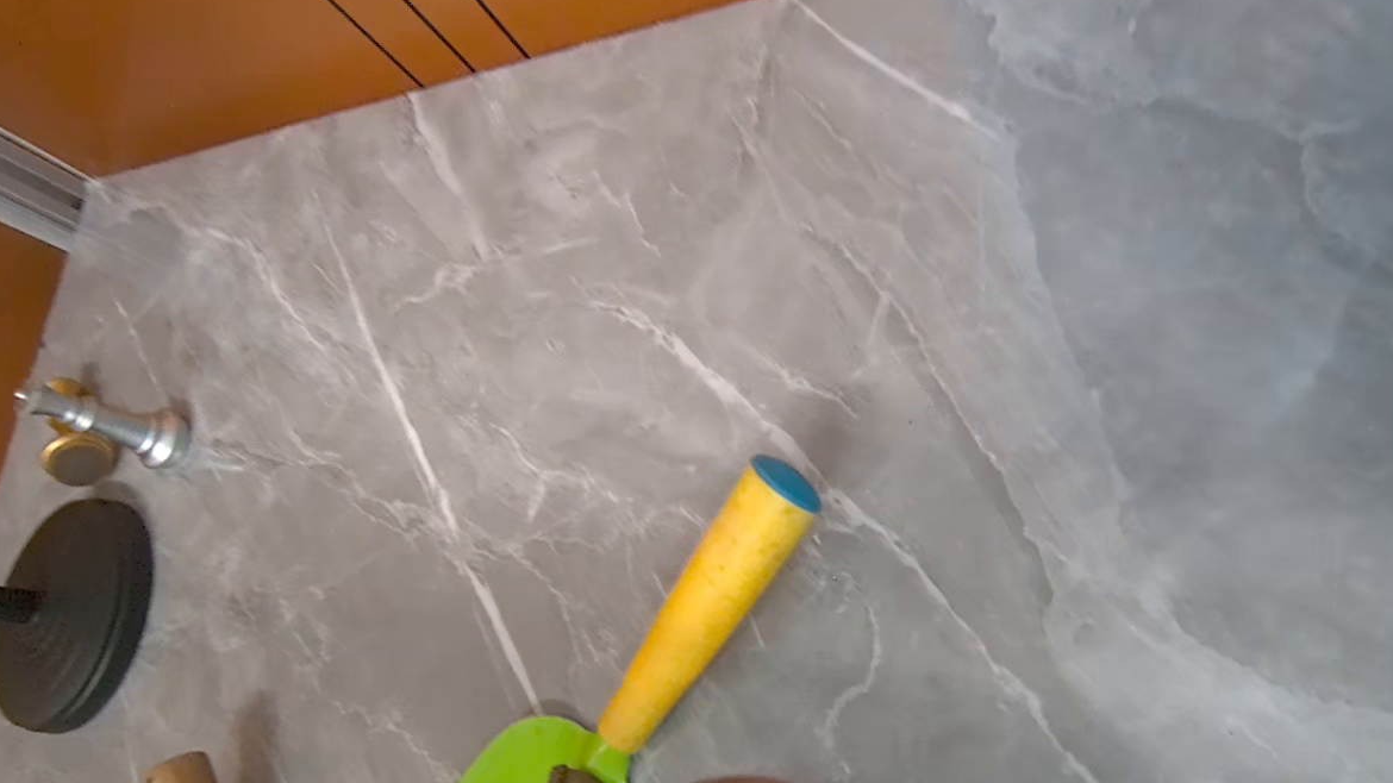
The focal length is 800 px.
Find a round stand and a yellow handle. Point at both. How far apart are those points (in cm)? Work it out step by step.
Round stand: at (88, 563), depth ≈ 40.8 cm
Yellow handle: at (770, 508), depth ≈ 22.8 cm
Difference in the image plane ≈ 34.4 cm
Depth difference = 40.8 − 22.8 = 18.0 cm
Total distance = √(difference in the image plane² + depth difference²) = √(34.4² + 18.0²) = 38.8 cm
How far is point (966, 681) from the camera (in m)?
0.232
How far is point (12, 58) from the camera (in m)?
0.454
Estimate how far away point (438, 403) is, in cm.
35.1
